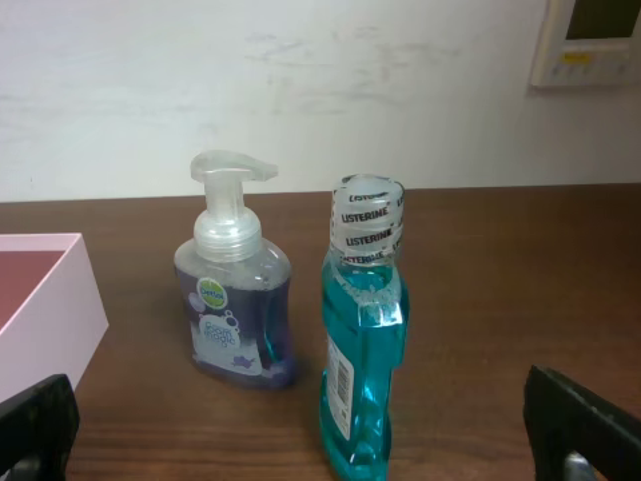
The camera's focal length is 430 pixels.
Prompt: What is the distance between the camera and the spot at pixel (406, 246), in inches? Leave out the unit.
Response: 19.5

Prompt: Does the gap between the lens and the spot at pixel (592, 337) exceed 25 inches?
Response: Nope

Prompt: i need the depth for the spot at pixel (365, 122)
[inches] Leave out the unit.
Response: 22.8

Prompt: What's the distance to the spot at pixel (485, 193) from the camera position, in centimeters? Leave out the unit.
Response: 62.8

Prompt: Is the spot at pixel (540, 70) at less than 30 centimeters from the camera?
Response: Nope

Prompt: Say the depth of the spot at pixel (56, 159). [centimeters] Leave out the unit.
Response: 57.2

